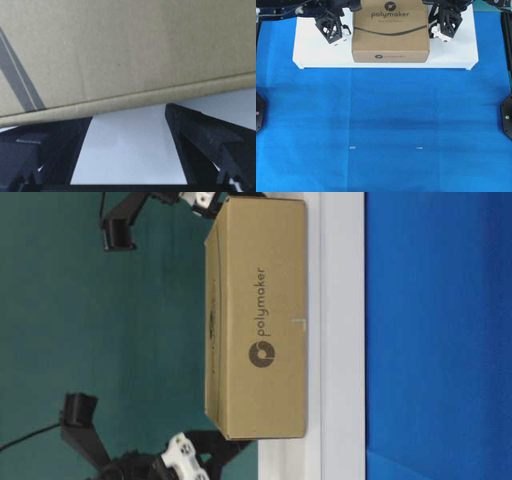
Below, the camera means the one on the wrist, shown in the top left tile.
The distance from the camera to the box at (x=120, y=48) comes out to 3 in.
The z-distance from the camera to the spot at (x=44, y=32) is 3 in.
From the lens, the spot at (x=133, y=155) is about 9 in away.
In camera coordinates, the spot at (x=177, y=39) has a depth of 3 in.
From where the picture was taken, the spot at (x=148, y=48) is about 3 in away.
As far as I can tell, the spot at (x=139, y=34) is 3 in from the camera.
